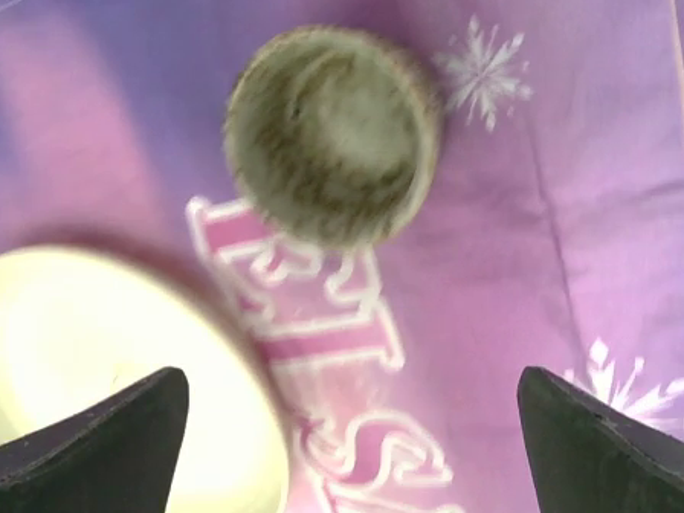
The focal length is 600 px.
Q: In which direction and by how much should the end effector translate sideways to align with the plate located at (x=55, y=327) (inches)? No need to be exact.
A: 6in left to line up with the plate located at (x=55, y=327).
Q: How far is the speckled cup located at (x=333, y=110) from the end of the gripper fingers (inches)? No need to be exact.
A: Around 4in, I'd say.
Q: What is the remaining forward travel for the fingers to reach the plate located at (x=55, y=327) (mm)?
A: 109mm along the approach axis.
